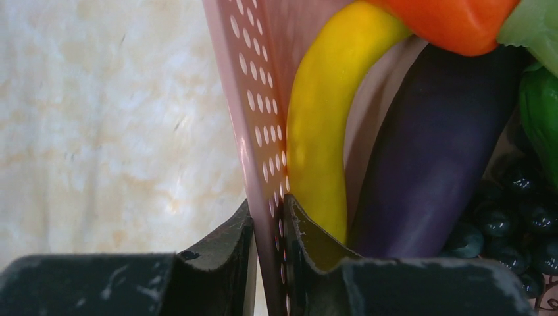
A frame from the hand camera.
Does the yellow banana near (361, 31) lie closer than 190 mm to the tips of the claw? Answer yes or no.

Yes.

Would moving the gripper 140 mm in its pointing direction leave it still before the pink basket near (264, 31)? Answer yes or no.

No.

How much reach is still needed along the approach axis to get level with the eggplant near (454, 101)? A rough figure will do.

I'd say 21 mm.

The eggplant near (454, 101) is on the left or the right of the end effector?

Right.

Tell me the sideways offset of the pink basket near (264, 31) relative to the end effector. A rough figure will do.

About 5 mm to the left.

